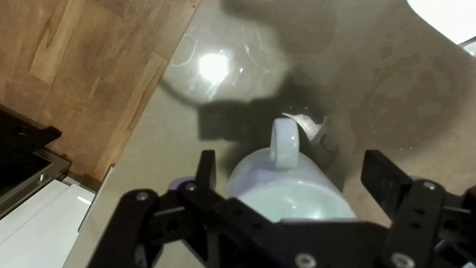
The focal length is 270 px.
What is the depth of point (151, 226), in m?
0.103
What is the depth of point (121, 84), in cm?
113.5
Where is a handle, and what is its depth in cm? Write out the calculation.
Pixel: (285, 134)
Opposite edges: (284, 118), (284, 168)
Size in pixels = 168 - 118 = 50 px
Real size ≈ 3.0 cm
Distance = focal length · real size / size in pixels = 270 · 3.0 / 50 = 16.2 cm
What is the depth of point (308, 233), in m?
0.090
